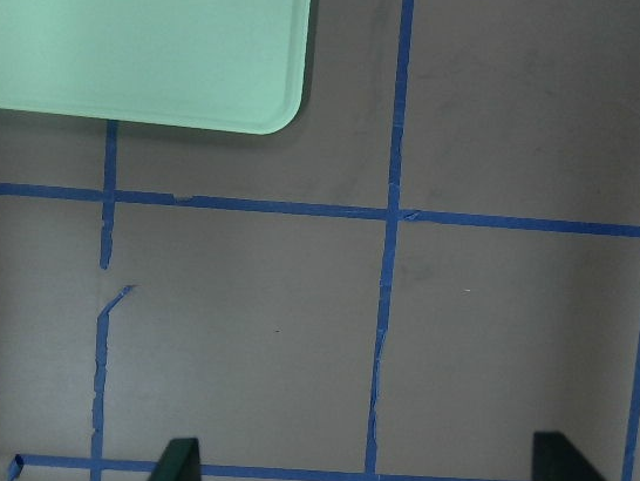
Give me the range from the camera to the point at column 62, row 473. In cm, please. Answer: The camera is 47.8 cm from the point at column 62, row 473.
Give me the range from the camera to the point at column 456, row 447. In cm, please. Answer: The camera is 48.7 cm from the point at column 456, row 447.
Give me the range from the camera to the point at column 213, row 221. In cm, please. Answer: The camera is 47.1 cm from the point at column 213, row 221.
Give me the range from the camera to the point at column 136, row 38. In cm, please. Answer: The camera is 46.0 cm from the point at column 136, row 38.
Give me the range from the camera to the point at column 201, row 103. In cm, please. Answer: The camera is 46.4 cm from the point at column 201, row 103.
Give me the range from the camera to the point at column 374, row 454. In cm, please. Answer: The camera is 48.5 cm from the point at column 374, row 454.
